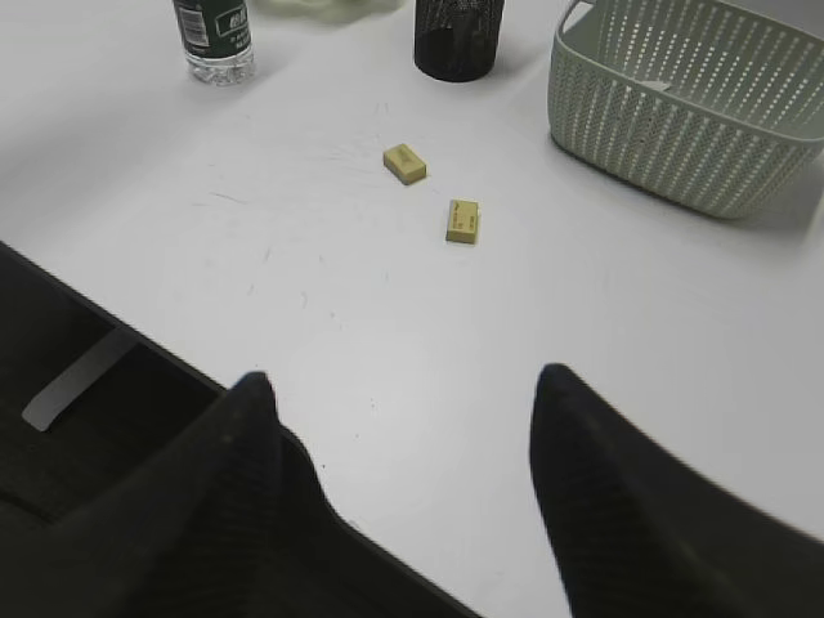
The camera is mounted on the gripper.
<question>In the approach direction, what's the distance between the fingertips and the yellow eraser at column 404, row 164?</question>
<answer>38.3 centimeters.</answer>
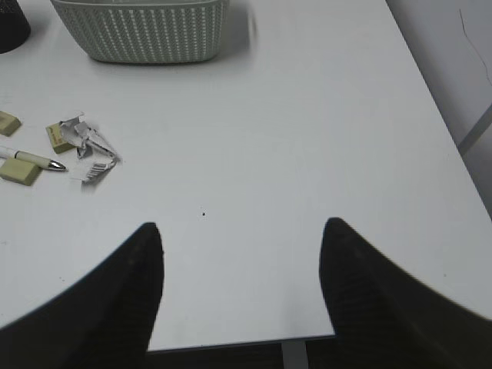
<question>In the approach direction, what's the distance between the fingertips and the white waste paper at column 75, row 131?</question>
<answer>27.9 centimeters.</answer>
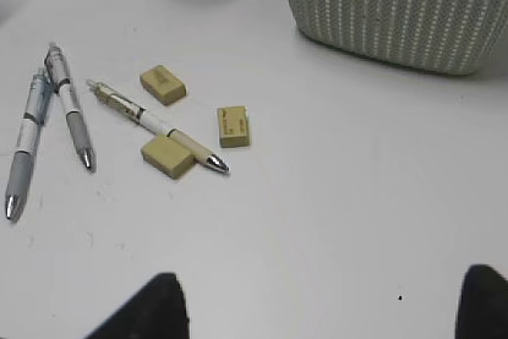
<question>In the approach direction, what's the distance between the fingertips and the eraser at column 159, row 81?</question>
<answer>37.2 centimeters.</answer>
